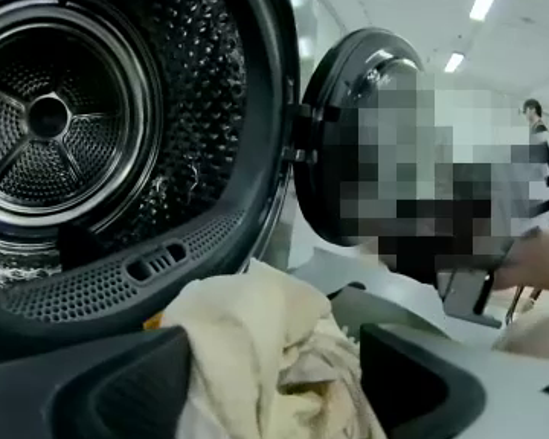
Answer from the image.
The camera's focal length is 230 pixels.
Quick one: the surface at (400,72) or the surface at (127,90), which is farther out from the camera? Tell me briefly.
Farther: the surface at (127,90)
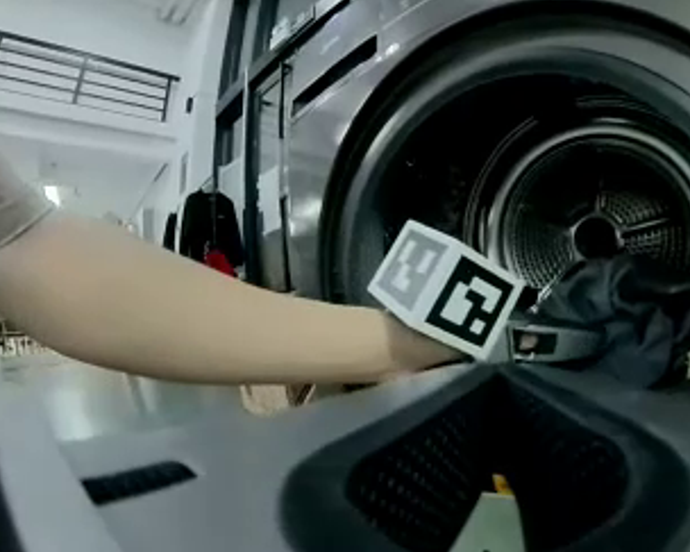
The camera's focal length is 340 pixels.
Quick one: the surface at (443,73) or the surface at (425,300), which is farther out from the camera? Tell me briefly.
Farther: the surface at (443,73)
